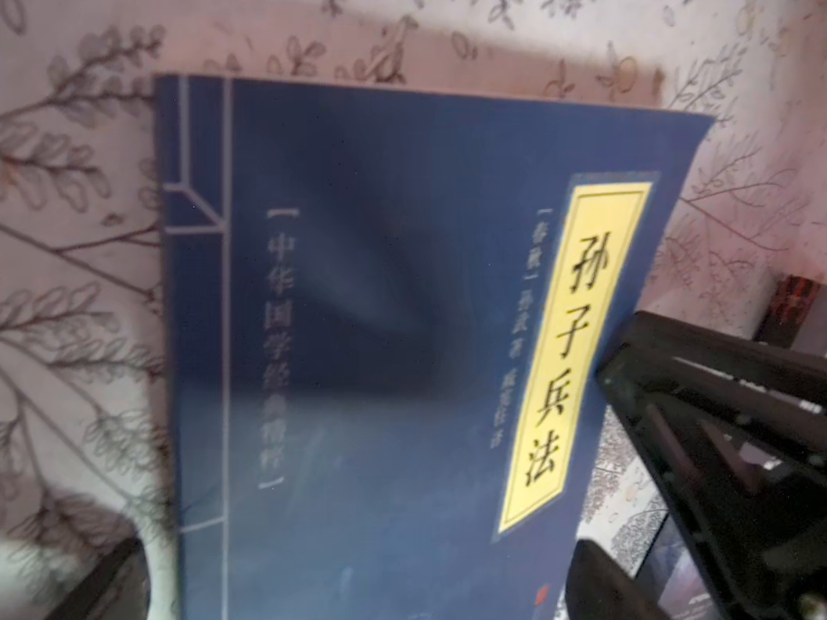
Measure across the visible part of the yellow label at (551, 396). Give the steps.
True size ≈ 10.0 cm
Opposite edges: (513, 525), (614, 183)
Apparent size = sqrt((614 - 513)^2 + (525 - 183)^2) = 357 px
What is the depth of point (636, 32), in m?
0.13
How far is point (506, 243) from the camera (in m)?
0.12
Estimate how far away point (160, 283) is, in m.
0.08
